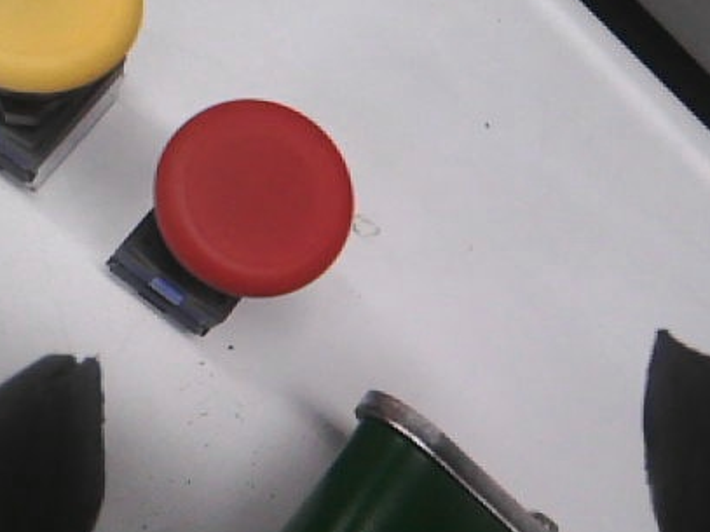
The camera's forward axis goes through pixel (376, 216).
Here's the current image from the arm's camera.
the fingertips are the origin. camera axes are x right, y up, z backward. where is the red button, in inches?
(-0.9, 1.5, -1.8)

